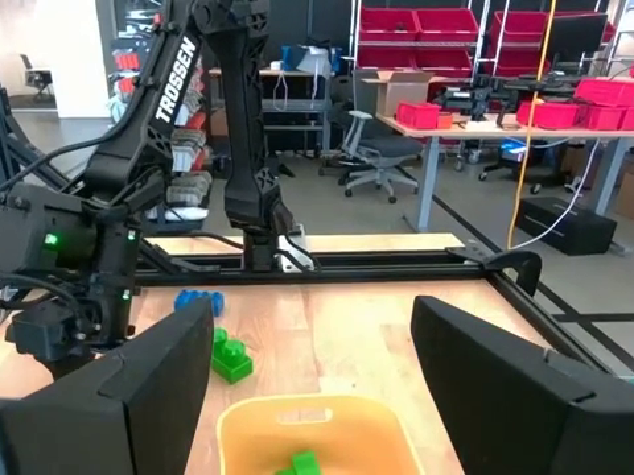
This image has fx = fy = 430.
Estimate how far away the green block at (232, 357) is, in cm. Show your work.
True size: about 4.6 cm
Edge pixels: (230, 383), (234, 339)
Size in pixels = sqrt((234 - 230)^2 + (383 - 339)^2) = 44 px
Depth = focal length * true size / size in pixels = 430 * 4.6 / 44 = 45.0 cm
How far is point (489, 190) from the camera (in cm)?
375.0
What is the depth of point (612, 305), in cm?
208.7
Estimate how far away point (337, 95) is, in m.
3.776
